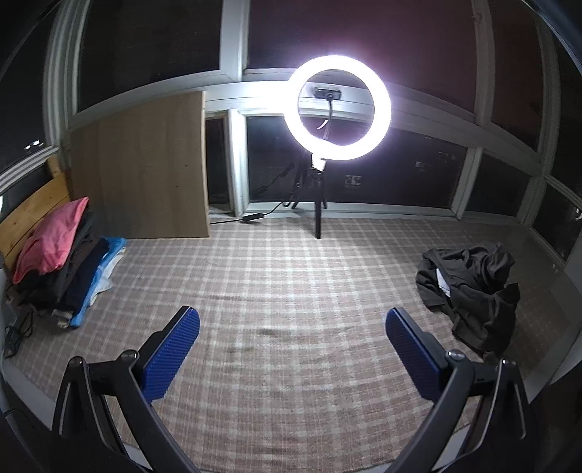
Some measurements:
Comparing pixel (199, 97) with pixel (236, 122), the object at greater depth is pixel (236, 122).
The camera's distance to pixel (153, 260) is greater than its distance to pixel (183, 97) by 0.087 m.
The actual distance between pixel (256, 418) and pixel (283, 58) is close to 0.813 m.
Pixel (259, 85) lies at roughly 0.458 m from the camera.
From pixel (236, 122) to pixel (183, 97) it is 0.164 m.
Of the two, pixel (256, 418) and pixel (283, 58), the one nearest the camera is pixel (256, 418).
